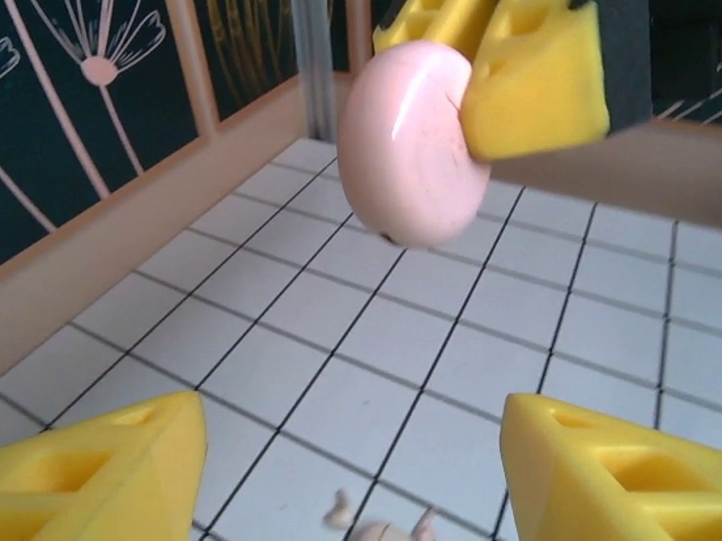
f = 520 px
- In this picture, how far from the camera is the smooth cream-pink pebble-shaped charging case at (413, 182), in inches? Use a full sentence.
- Measured from the camera, the smooth cream-pink pebble-shaped charging case at (413, 182) is 4.3 in away.
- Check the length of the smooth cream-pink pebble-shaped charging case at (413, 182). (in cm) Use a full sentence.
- Tip to tip, the smooth cream-pink pebble-shaped charging case at (413, 182) measures about 4.5 cm.
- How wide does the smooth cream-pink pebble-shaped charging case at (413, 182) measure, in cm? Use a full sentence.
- Measured across, the smooth cream-pink pebble-shaped charging case at (413, 182) comes to 3.0 cm.
